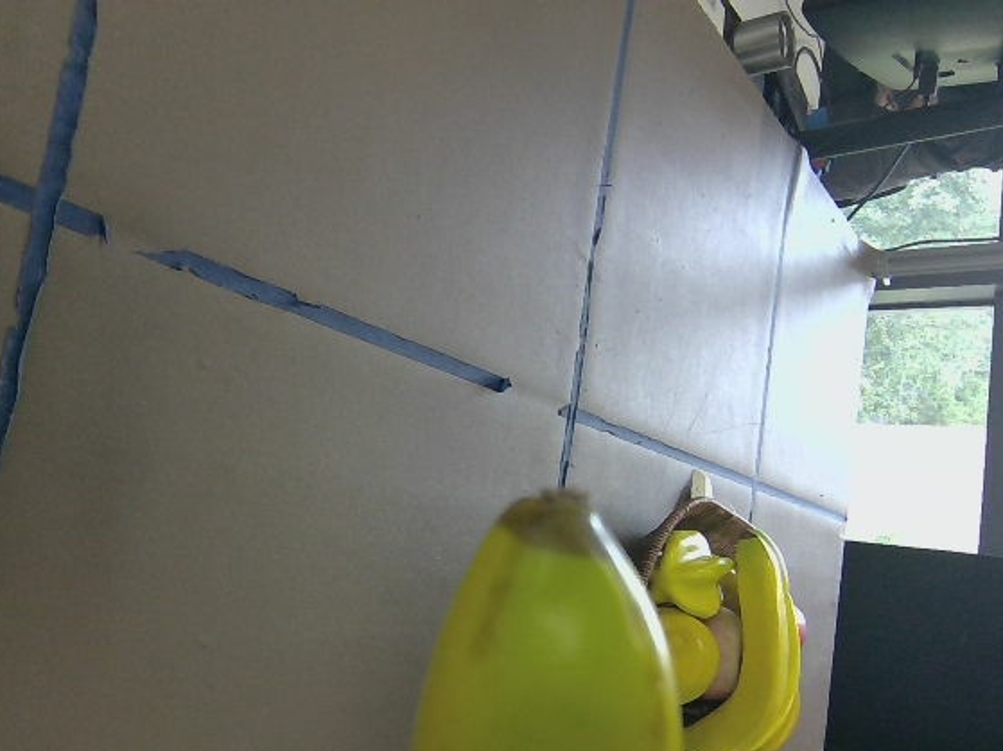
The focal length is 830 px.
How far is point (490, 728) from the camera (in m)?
0.108
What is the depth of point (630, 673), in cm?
11.2
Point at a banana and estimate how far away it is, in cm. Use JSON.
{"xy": [546, 739], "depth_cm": 10.7}
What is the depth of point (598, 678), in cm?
11.0
